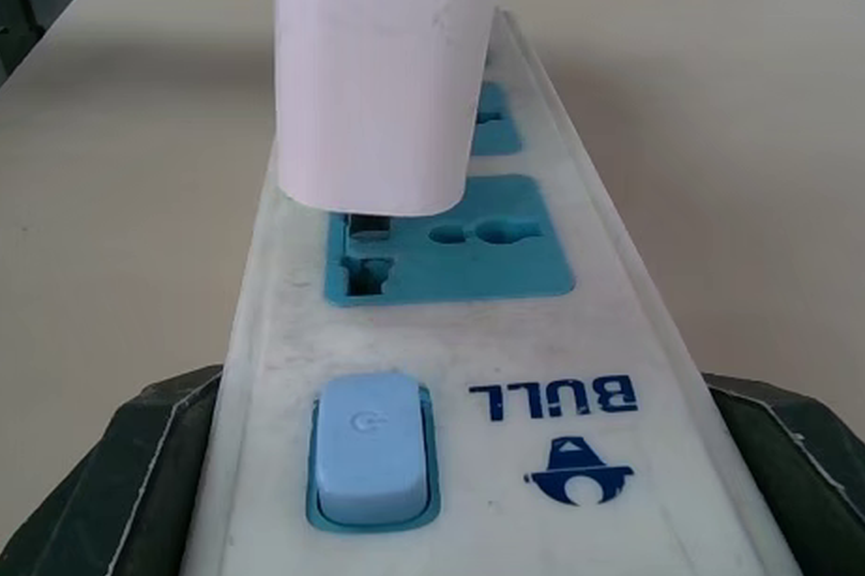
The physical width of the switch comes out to 11 mm.
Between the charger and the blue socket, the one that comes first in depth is the charger.
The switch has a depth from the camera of 72 mm.
